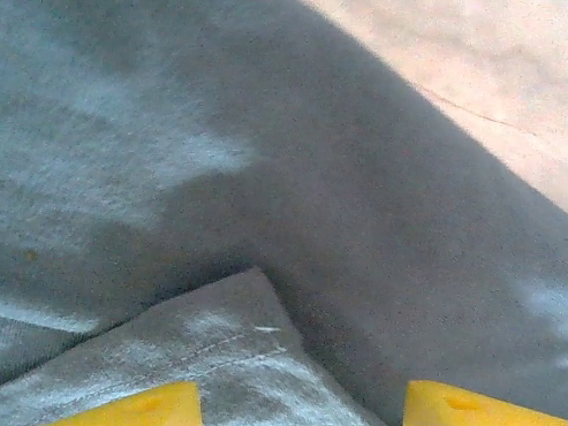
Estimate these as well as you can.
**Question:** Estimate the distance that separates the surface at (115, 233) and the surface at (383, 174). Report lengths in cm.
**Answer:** 5.9 centimetres

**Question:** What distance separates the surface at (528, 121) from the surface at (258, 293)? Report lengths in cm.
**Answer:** 8.6 centimetres

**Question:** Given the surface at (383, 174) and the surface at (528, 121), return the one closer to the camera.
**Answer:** The surface at (383, 174)

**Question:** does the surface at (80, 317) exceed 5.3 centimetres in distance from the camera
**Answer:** Yes

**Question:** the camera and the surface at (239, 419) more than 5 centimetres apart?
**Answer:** Yes

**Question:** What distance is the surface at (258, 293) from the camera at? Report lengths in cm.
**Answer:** 10.1 centimetres

